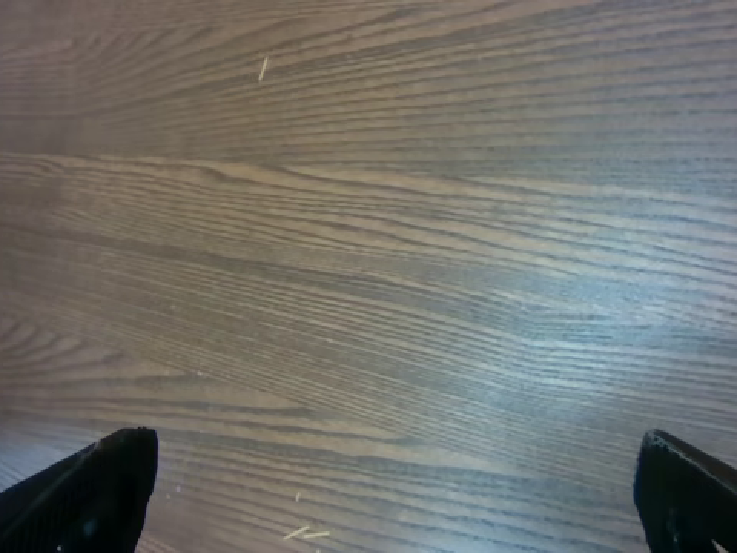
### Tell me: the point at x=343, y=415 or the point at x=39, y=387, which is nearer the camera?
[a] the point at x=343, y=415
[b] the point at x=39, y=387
a

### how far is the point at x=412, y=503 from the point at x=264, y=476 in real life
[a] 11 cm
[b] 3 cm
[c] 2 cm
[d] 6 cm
a

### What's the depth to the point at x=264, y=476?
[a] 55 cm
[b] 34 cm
b

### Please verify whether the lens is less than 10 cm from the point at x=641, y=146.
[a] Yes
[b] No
b

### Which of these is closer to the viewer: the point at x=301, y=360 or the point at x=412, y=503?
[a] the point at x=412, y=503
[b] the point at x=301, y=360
a

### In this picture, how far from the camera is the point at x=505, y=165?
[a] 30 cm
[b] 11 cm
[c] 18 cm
a

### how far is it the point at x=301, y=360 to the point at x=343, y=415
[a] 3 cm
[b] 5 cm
b

